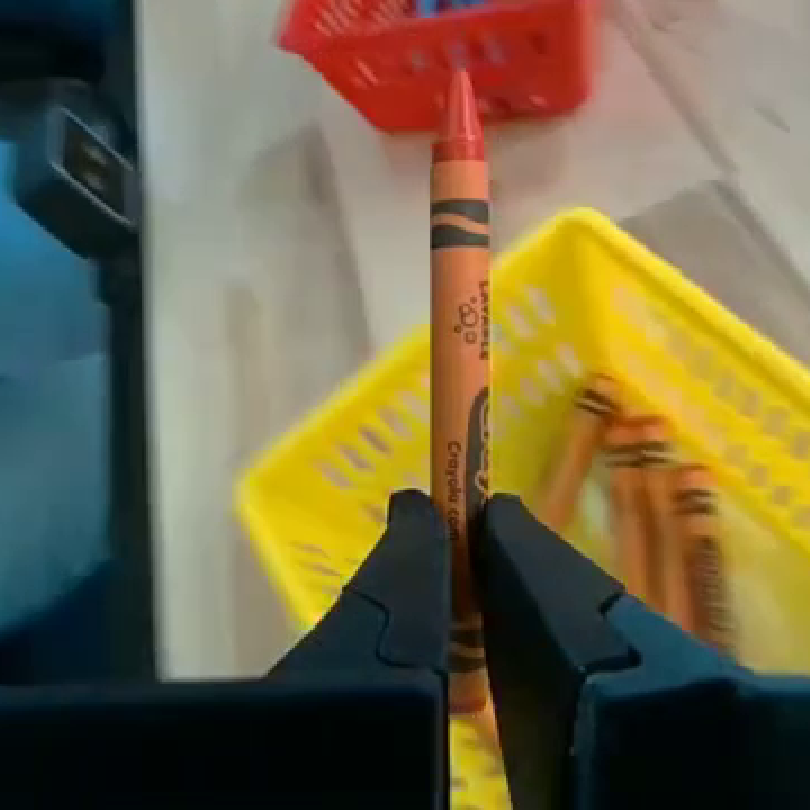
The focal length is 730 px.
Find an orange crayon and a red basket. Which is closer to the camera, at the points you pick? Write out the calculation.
Orange crayon: at (597, 403), depth ≈ 20.4 cm
Red basket: at (385, 52), depth ≈ 25.4 cm
Compare the depths: 20.4 < 25.4
Closer to the camera: orange crayon
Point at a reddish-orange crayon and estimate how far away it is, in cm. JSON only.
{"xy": [462, 169], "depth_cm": 9.5}
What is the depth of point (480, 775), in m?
0.163
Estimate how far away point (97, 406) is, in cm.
33.2
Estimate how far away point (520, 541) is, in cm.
8.8
